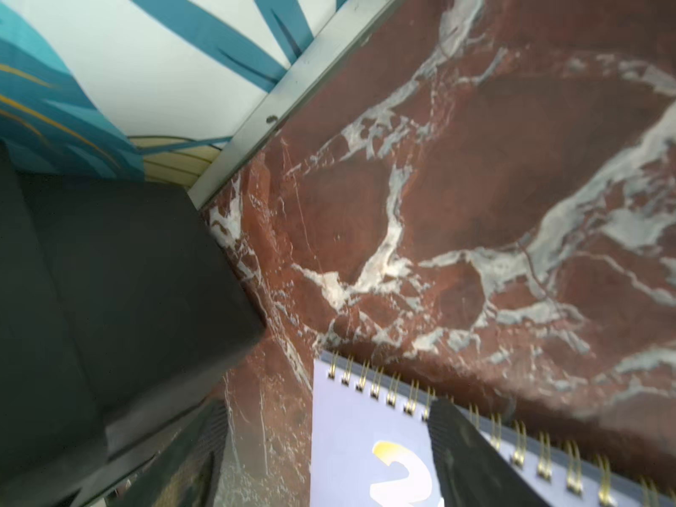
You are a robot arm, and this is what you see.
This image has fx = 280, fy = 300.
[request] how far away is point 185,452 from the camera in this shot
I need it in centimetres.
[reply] about 6.9 cm
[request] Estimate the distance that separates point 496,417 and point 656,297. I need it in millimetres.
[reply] about 71 mm
